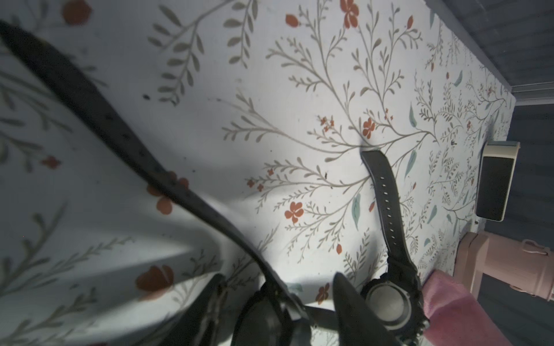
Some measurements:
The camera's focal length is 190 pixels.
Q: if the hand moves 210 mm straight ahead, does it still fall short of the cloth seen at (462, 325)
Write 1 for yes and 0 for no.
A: 0
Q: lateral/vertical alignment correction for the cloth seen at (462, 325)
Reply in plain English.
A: To line the gripper up with the cloth seen at (462, 325), it should move 269 mm to the right and 222 mm down.
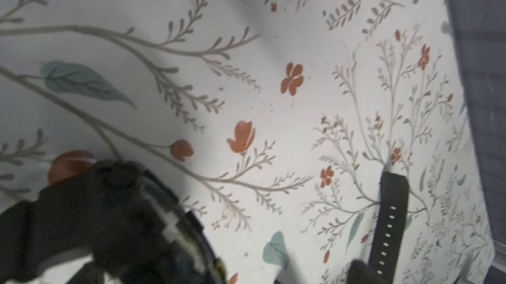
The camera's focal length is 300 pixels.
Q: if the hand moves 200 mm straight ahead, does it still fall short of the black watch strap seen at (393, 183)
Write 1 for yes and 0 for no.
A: 0
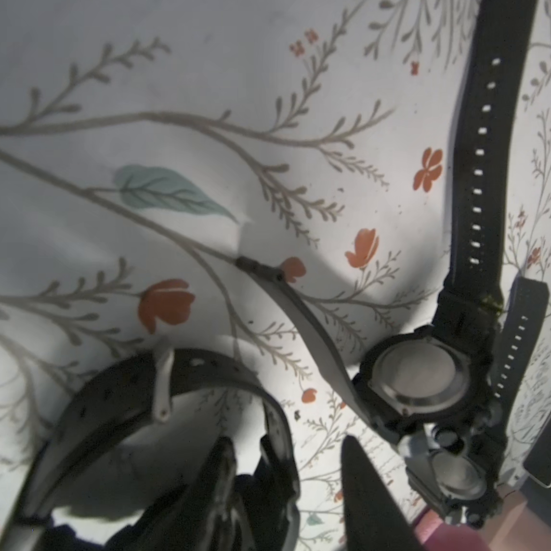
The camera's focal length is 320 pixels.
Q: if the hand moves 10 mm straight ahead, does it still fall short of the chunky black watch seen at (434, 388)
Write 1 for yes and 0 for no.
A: 1
